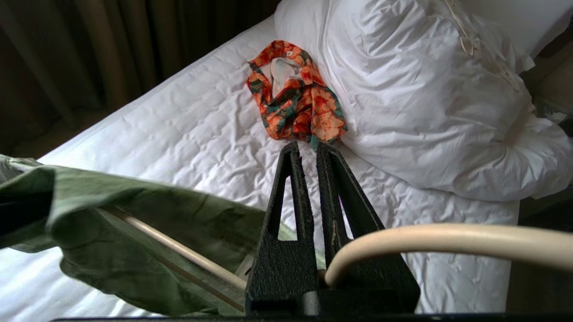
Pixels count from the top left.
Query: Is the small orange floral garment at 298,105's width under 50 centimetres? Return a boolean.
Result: True
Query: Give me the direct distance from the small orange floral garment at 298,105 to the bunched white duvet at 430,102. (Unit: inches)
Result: 14.0 inches
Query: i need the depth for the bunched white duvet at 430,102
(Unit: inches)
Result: 30.0 inches
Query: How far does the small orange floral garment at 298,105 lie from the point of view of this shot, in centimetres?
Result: 83.8 centimetres
